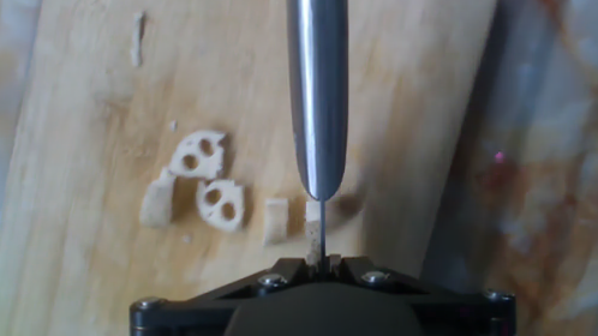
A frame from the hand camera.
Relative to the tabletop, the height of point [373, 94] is 1.9 cm.
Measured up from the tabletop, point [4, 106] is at 0.0 cm.
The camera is 31.0 cm above the tabletop.
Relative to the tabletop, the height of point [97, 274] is 1.7 cm.
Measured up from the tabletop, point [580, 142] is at 0.0 cm.
